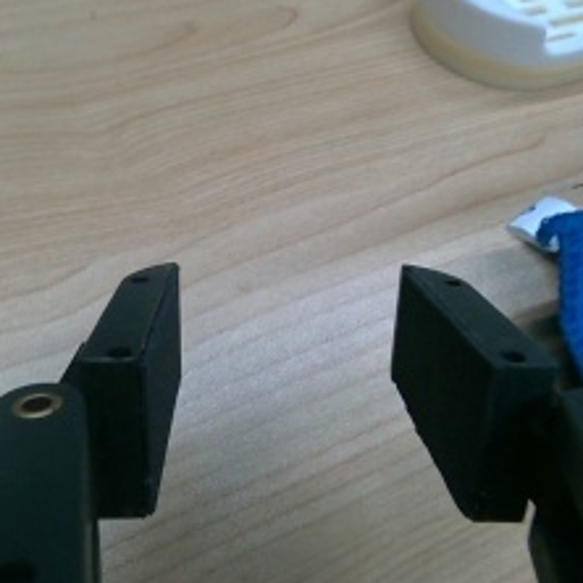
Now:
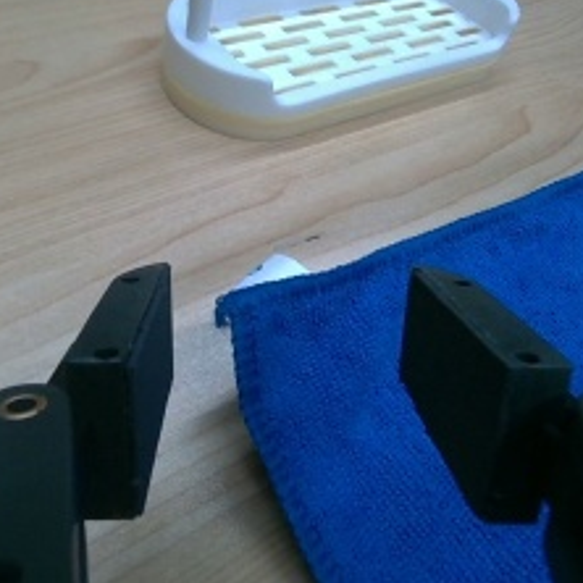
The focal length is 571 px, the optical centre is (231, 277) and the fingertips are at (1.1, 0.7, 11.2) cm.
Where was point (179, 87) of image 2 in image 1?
[440, 35]
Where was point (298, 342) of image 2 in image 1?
out of view
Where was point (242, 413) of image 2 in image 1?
[565, 328]
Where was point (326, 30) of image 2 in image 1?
out of view
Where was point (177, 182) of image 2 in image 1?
[441, 124]
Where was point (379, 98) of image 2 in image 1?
out of view
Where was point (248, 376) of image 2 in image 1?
[569, 295]
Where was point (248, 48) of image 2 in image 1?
out of view
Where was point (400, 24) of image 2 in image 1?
out of view
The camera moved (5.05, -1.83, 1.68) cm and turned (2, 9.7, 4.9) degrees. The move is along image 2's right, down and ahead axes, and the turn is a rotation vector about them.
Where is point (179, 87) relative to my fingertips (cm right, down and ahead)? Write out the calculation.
In image 1: (440, 35)
Lens distortion: small
Corrected for the turn = (440, 35) rotated by (-2, -9.7, -4.9) degrees = (315, 56)
Parallax in x = 315 − 179 = 136 px
Pixels from centre = 315 − 231 = 84 px
Depth = (focal length × move right − pixels from centre × move ahead) / parallax = (571 × 5.05 − 84 × 1.68) / 136 = (2883.55 − 141.12) / 136 = 2742.43 / 136 = 20.2 cm
Right of the camera = (x − centre x) × depth / focal length = (179 − 231) × 20.2 / 571 = -1.8 cm
Down from the camera = (y − centre y) × depth / focal length = (87 − 277) × 20.2 / 571 = -6.7 cm
From the fingertips = (right, down, depth) − fingertips = (-1.8, -6.7, 20.2) − (1.1, 0.7, 11.2) = (-2.9, -7.4, 9.0) cm
Between the fingers? no
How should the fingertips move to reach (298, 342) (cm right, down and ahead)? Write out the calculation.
In image 1: out of view, so can't triangulate
Depth ≈ 14.6 cm
Right of the camera = (x − centre x) × depth / focal length = (298 − 231) × 14.6 / 571 = 1.7 cm
Down from the camera = (y − centre y) × depth / focal length = (342 − 277) × 14.6 / 571 = 1.7 cm
From the fingertips = (right, down, depth) − fingertips = (1.7, 1.7, 14.6) − (1.1, 0.7, 11.2) = (0.6, 1.0, 3.4) cm
Between the fingers? no
